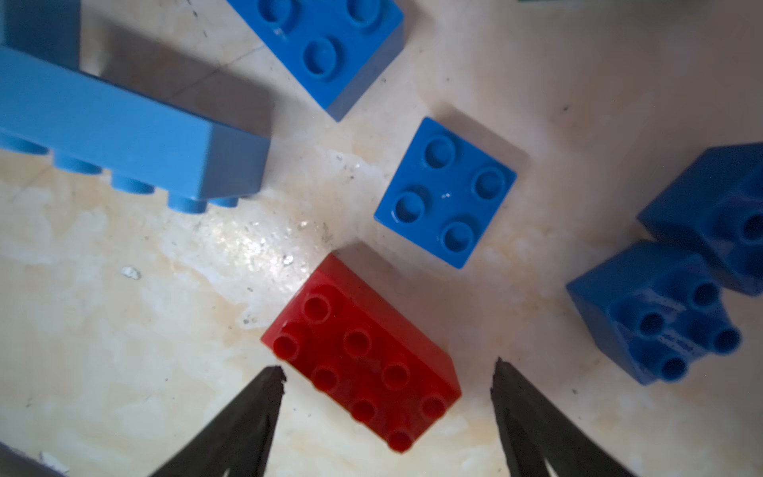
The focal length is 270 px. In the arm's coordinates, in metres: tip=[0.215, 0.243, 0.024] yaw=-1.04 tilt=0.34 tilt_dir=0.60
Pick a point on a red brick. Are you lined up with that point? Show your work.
Red brick: pixel (361, 368)
Spot straight below the gripper: (384, 387)
Gap right in the image ≈ -0.008 m
Gap up in the image ≈ 0.013 m
Image right, in the arm's axes = (cos(yaw), sin(yaw)) = (cos(-1.04), sin(-1.04)) = (0.506, -0.862)
Image up, in the arm's axes = (-sin(yaw), cos(yaw)) = (0.862, 0.506)
Move = gap right × image right + gap up × image up = -0.008 × (0.506, -0.862) + 0.013 × (0.862, 0.506) = (0.007, 0.013) m
Target = tip + move = (0.215, 0.243) + (0.007, 0.013) = (0.222, 0.256) m
Distance to move = √(0.007² + 0.013²) = 0.015 m
Lined up (within 0.02 m)? 0.015 < 0.02, so yes
